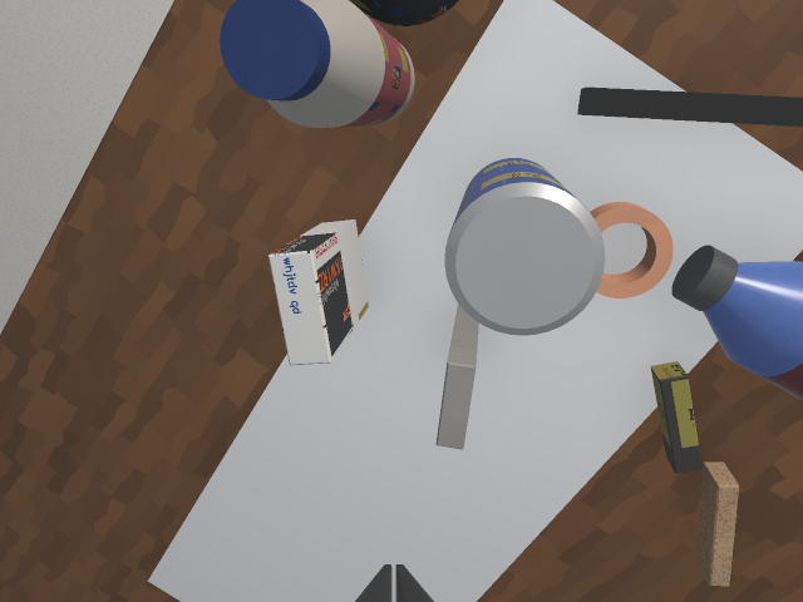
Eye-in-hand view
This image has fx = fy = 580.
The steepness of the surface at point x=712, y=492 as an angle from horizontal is 89 degrees.
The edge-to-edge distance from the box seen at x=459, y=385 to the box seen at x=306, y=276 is 5cm.
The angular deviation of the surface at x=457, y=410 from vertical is 90 degrees.
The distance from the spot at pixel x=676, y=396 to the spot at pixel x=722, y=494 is 6cm.
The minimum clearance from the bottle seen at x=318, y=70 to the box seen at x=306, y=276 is 5cm.
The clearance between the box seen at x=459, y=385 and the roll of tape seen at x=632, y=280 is 6cm.
